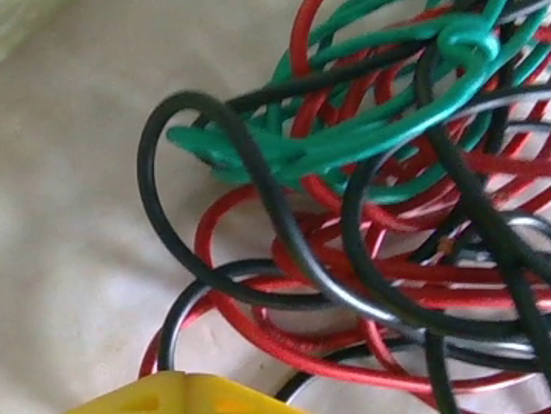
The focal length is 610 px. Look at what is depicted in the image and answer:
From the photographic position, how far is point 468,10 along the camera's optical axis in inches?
4.86

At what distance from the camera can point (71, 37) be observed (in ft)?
0.411

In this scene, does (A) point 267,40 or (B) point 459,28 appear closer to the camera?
(B) point 459,28

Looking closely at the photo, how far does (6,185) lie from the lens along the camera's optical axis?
0.379 ft

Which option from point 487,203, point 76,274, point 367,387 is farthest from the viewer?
point 367,387

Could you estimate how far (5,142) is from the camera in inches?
4.59

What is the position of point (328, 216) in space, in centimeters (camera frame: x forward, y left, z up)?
(12.5, -1.0, -0.2)

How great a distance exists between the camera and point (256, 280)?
0.119 metres

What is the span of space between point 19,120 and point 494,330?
94 mm

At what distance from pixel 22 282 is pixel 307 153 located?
2.40 inches

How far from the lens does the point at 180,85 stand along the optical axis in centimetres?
13.4

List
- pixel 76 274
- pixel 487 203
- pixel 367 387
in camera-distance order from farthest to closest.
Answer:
pixel 367 387
pixel 76 274
pixel 487 203

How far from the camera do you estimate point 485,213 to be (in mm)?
95

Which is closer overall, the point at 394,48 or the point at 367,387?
the point at 394,48

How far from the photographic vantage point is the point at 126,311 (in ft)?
0.398

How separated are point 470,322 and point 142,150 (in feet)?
0.196

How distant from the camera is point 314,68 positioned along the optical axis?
0.383ft

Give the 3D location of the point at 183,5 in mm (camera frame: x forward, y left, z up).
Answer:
(137, 21, 47)

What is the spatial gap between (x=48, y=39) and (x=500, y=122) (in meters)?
0.094

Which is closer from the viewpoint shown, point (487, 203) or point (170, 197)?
point (487, 203)

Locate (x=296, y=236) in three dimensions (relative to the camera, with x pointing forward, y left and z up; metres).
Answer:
(0.087, -0.003, -0.004)

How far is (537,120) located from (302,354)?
78mm
